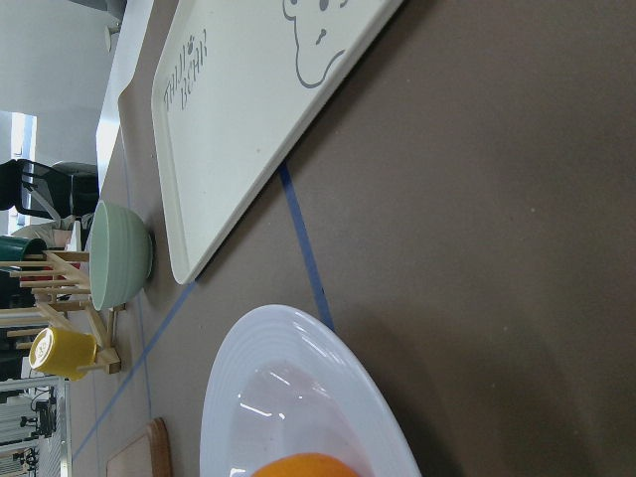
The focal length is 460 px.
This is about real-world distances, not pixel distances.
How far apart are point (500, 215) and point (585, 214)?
3.1 cm

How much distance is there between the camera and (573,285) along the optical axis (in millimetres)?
147

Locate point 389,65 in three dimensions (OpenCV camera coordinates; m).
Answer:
(0.034, -0.083, 0.222)

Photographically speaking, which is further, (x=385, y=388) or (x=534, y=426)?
(x=385, y=388)

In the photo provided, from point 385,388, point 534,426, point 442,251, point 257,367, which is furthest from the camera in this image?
point 257,367

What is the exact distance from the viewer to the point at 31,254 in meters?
0.83

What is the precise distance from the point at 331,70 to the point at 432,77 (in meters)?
0.08

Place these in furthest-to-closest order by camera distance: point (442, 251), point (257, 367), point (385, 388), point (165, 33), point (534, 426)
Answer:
point (165, 33)
point (257, 367)
point (385, 388)
point (442, 251)
point (534, 426)

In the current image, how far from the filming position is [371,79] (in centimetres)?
23.3

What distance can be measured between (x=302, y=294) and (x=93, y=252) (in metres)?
0.44

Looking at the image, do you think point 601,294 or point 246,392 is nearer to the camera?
point 601,294

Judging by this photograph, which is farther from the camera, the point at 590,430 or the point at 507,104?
the point at 507,104

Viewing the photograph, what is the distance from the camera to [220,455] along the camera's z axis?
0.982 feet

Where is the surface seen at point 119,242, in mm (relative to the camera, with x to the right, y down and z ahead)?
(-224, 7, 518)

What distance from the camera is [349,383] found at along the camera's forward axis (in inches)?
7.31

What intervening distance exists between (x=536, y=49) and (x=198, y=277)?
0.35 m

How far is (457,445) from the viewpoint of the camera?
0.18 m

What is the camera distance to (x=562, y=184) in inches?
5.95

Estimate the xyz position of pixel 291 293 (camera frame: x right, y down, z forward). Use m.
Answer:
(-0.017, 0.036, 0.292)

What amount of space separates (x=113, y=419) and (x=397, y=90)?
726mm

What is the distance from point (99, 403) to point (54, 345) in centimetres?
22.7

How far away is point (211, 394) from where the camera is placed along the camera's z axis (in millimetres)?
304

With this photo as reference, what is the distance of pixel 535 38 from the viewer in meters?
0.16
